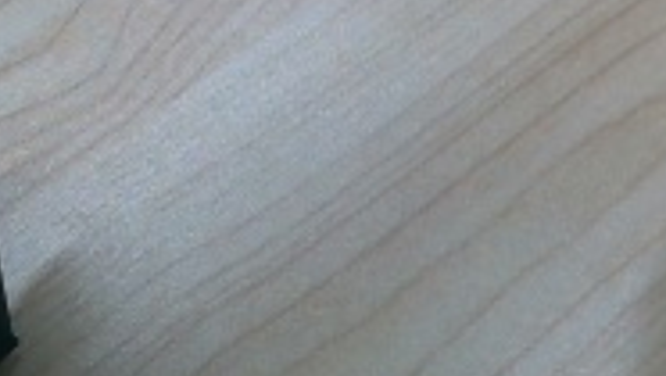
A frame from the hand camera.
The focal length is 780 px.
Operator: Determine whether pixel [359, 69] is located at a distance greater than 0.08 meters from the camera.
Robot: yes
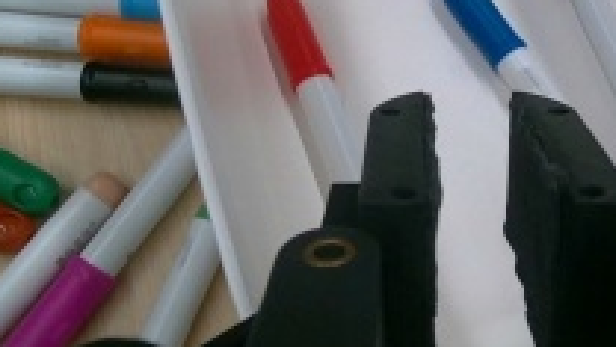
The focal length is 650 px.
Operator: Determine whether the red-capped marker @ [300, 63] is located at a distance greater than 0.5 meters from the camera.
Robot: no
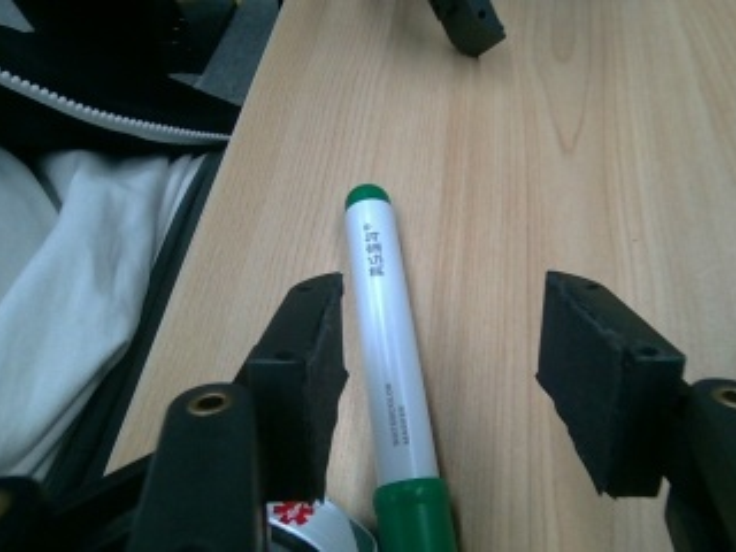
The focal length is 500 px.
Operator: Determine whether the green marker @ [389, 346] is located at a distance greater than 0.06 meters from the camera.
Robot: yes
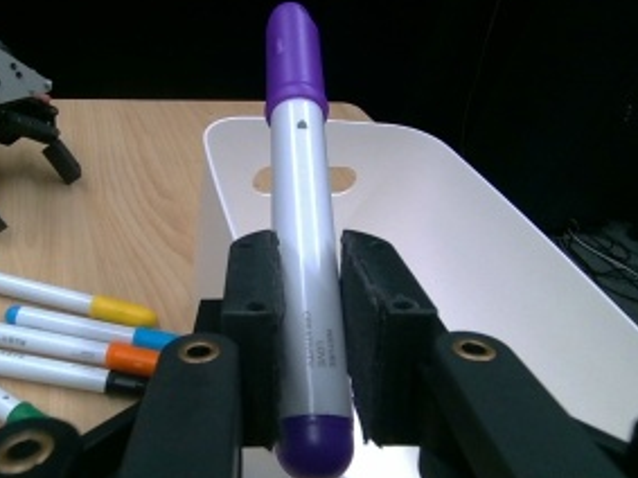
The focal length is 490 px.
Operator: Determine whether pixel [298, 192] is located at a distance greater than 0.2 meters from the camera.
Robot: no
